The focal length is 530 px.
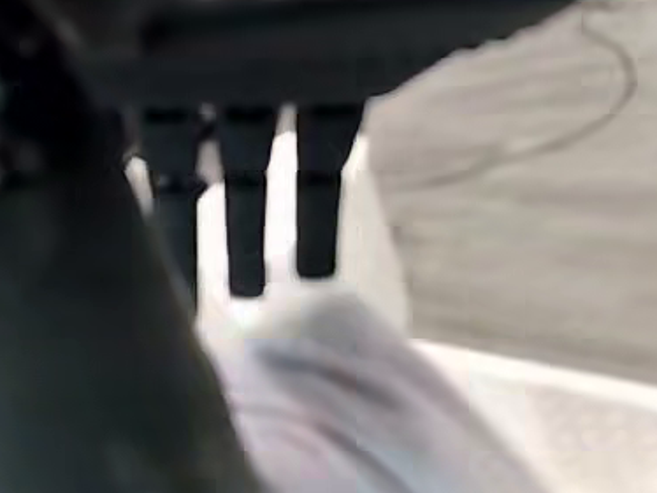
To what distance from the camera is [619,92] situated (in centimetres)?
98.3

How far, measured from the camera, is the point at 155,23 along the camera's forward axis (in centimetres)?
6.0

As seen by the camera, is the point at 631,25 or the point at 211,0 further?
the point at 631,25

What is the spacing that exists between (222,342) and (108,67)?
0.08 metres

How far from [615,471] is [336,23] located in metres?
0.35

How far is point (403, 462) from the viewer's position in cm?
13.5

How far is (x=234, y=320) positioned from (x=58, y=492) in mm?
69

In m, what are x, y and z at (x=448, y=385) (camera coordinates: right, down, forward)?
(0.030, 0.035, 0.146)

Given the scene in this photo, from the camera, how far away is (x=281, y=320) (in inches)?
5.17

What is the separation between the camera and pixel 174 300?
2.40 inches

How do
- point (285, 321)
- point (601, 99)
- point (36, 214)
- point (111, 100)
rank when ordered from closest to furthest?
point (36, 214) < point (111, 100) < point (285, 321) < point (601, 99)

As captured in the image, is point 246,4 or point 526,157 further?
point 526,157

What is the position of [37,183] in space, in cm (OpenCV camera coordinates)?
(-2.6, -0.6, 4.4)

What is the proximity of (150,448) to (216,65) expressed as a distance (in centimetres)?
5.2

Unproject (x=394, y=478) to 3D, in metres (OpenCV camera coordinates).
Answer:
(0.015, 0.056, 0.137)

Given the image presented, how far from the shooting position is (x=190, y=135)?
0.398ft

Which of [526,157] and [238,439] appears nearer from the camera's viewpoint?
[238,439]

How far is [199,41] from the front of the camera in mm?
67

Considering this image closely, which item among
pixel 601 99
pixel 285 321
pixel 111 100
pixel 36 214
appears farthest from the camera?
pixel 601 99

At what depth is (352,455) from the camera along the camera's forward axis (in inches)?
5.38

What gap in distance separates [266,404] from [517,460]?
0.248 feet

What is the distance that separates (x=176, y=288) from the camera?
61mm
